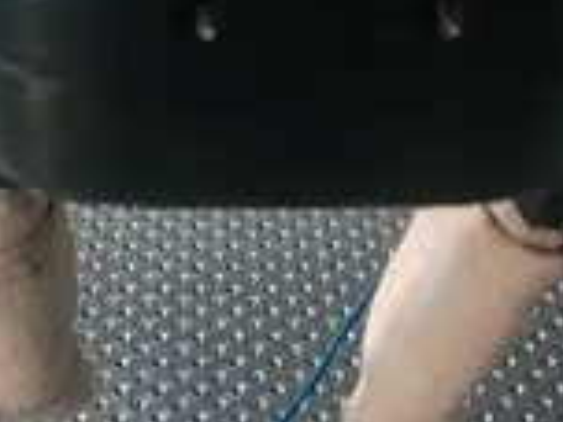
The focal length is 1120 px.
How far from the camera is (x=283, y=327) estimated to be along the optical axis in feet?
1.988

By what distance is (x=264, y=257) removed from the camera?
0.654 m

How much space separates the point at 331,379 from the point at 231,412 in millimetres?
59

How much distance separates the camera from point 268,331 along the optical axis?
60.4 cm

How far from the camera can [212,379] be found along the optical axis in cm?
57.8

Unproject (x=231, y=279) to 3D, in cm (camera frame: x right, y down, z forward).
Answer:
(-2.8, 3.9, 63.6)

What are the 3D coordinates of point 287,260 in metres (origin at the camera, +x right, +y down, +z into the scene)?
(0.003, 0.029, 0.653)

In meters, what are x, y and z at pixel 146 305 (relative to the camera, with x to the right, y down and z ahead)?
(-0.074, 0.052, 0.615)

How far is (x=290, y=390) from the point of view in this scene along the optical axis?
57.4cm

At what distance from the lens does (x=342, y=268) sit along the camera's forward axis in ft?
2.129

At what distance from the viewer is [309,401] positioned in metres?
0.573

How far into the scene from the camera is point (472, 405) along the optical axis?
574mm

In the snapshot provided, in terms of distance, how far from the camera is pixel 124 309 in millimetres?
612
